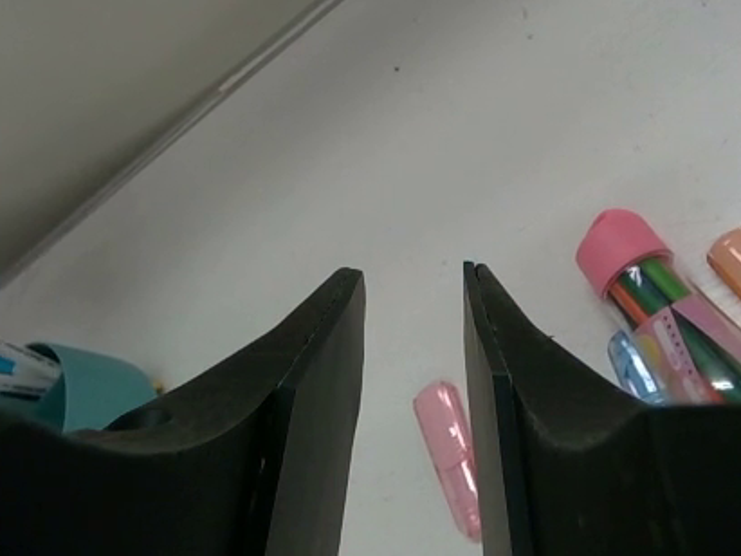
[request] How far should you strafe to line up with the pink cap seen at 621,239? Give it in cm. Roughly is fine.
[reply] Best guess: 10 cm to the right.
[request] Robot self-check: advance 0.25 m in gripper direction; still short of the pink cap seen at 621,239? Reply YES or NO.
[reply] NO
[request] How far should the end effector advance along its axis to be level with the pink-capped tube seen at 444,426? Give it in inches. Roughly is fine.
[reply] That'd be 3 in.
